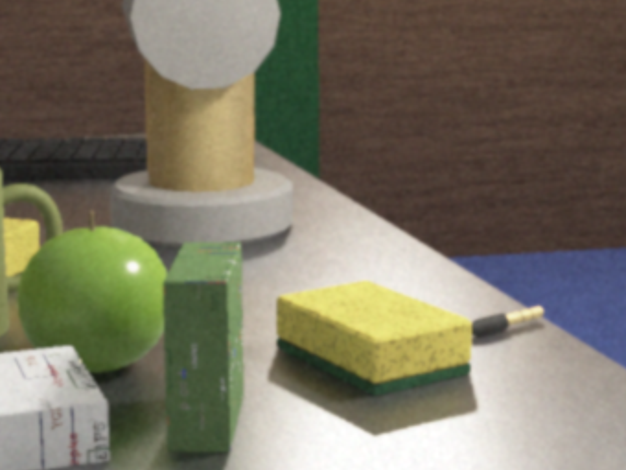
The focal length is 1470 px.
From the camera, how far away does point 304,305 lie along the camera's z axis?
796 mm

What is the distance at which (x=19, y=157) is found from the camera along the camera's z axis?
1.307 metres

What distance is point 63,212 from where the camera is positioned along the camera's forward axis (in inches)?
45.80

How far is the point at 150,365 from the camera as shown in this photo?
79.3 cm

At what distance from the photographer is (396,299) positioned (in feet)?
2.640

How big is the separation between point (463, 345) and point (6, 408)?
24.5 cm

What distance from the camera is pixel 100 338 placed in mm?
749

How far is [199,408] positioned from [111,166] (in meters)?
0.655

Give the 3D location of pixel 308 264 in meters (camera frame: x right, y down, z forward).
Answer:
(-0.003, 0.020, 1.000)

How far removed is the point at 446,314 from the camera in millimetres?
777

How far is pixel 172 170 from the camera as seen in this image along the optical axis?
3.498ft

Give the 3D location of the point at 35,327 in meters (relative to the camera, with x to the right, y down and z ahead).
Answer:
(-0.142, 0.047, 0.755)

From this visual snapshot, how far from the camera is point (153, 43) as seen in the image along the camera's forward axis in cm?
101.8

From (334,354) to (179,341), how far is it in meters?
0.131

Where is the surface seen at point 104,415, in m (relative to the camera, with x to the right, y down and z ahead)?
(-0.093, 0.080, 0.657)
